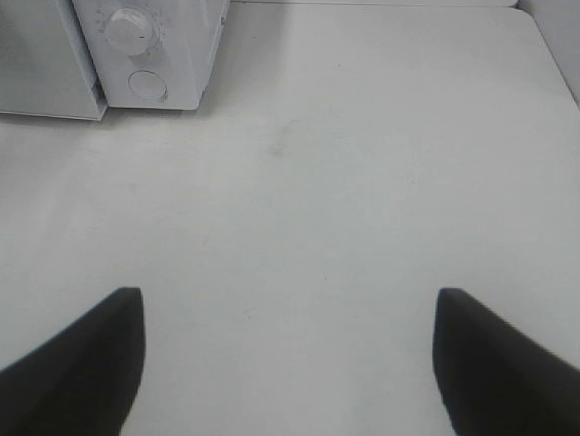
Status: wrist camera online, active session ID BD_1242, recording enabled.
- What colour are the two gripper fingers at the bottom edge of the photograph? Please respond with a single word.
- Black
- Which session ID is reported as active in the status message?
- The active session ID is BD_1242.
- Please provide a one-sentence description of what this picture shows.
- The picture shows a largely empty surface viewed from above, with a boxy object bearing rounded features at the upper left and two gripper fingers reaching in from the bottom.
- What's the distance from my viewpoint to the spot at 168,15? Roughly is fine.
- 44 cm
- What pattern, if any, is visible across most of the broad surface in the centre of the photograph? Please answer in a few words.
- None; it is mostly plain.
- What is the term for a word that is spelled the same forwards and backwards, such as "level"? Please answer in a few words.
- A palindrome
